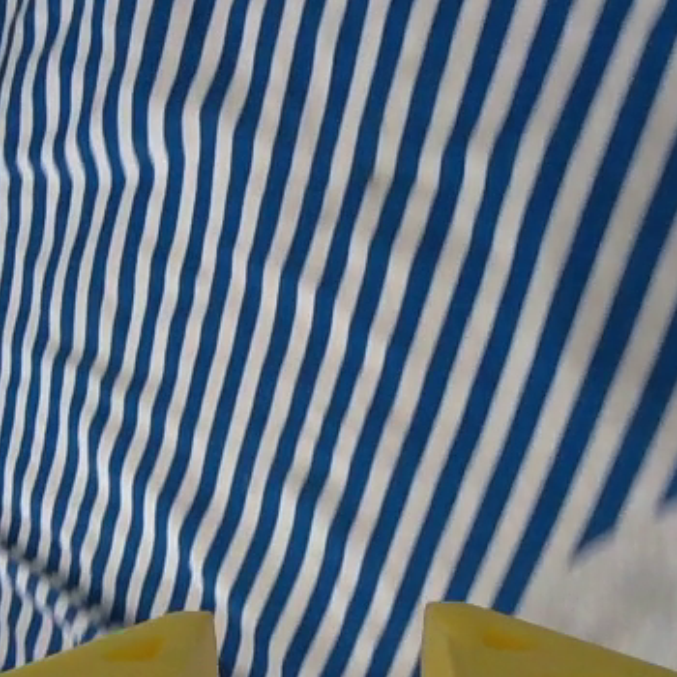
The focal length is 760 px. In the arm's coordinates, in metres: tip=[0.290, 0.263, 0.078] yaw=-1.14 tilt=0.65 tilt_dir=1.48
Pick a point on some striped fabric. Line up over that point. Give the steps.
Striped fabric: at (285, 264)
Going straight down, the gripper lands at: (498, 500)
Offset right in the image ≈ -0.048 m
Offset up in the image ≈ 0.045 m
Image right, in the arm's axes = (cos(yaw), sin(yaw)) = (cos(-1.14), sin(-1.14)) = (0.418, -0.909)
Image up, in the arm's axes = (-sin(yaw), cos(yaw)) = (0.909, 0.418)
Move = offset right × image right + offset up × image up = -0.048 × (0.418, -0.909) + 0.045 × (0.909, 0.418) = (0.021, 0.062) m
Goal = tip + move = (0.290, 0.263) + (0.021, 0.062) = (0.311, 0.325) m
Length of the move = √(0.021² + 0.062²) = 0.065 m
Lined up already (within 0.02 m)? 0.065 ≥ 0.02, so no
